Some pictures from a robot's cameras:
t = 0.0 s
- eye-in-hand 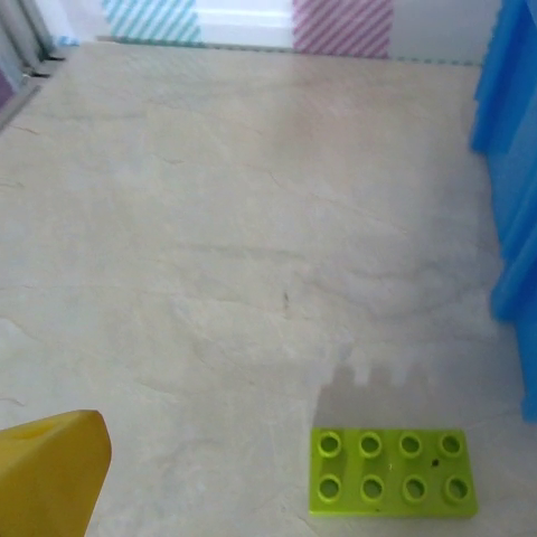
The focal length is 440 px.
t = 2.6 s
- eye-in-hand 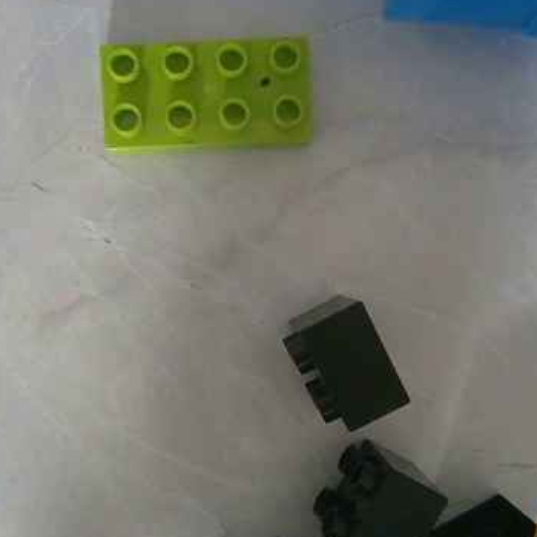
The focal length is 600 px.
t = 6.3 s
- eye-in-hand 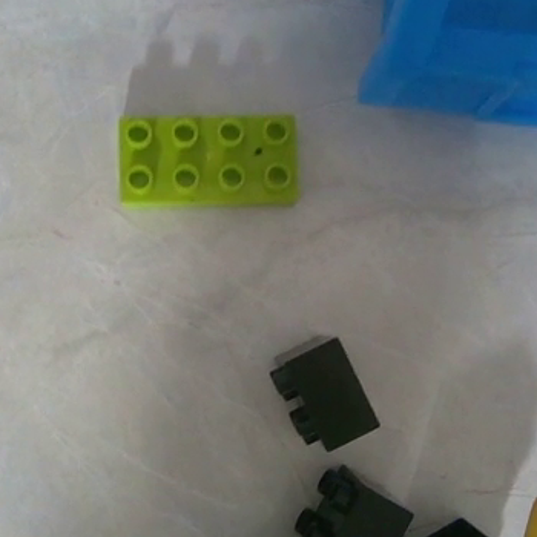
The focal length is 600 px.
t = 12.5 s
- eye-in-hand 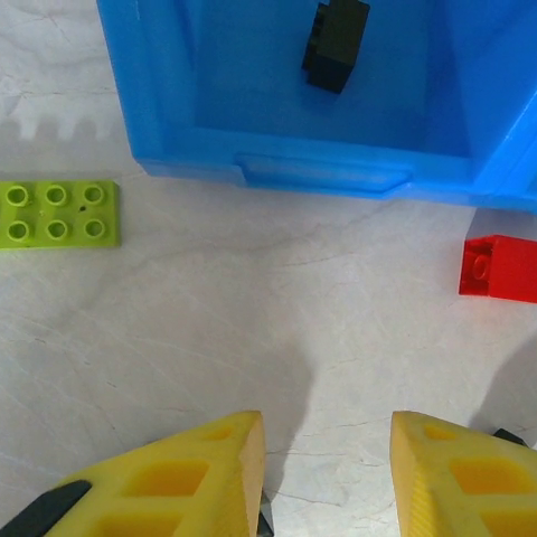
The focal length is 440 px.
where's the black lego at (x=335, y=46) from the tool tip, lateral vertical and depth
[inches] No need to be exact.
right: 0, then up: 3, then forward: 6

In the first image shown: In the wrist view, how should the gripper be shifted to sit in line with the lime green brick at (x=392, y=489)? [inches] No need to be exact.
right: 1, then down: 3

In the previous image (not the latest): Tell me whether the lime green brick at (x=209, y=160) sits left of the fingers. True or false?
True.

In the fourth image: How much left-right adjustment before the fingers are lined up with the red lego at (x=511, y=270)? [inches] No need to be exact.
right: 4

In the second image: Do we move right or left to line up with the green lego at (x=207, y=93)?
left

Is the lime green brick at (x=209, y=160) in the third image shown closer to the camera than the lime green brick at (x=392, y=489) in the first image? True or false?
False.

